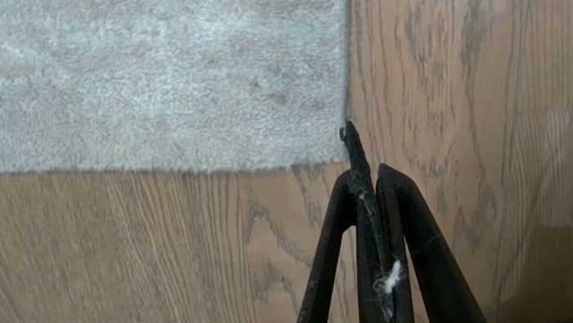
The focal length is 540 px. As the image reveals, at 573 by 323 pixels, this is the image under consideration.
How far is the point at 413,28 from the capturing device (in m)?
0.451

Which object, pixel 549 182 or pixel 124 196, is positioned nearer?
pixel 549 182

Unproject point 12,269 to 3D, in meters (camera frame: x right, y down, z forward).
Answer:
(-0.286, 0.115, 0.578)

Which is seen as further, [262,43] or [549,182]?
[549,182]

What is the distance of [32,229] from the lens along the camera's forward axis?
1.827ft

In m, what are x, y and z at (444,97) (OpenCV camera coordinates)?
(0.139, -0.055, 0.469)

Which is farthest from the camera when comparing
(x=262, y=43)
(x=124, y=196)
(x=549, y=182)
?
(x=124, y=196)

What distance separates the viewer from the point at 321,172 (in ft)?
1.664

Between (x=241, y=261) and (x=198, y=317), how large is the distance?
89 millimetres

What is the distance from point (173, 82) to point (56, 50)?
0.100 metres

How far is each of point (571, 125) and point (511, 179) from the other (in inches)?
2.77

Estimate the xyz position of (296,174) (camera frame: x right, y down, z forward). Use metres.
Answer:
(0.010, 0.013, 0.509)

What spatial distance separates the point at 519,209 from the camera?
0.502 meters

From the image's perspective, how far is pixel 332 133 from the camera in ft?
1.559

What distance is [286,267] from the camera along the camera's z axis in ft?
1.802

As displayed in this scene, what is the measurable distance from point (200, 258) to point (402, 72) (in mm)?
271

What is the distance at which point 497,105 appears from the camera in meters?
0.467

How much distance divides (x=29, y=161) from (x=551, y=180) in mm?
487

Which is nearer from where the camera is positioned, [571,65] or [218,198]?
[571,65]

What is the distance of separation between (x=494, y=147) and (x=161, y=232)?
332 mm

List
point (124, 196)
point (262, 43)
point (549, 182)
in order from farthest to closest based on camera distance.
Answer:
point (124, 196) → point (549, 182) → point (262, 43)

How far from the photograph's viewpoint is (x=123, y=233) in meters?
0.549

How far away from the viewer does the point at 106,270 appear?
22.40 inches
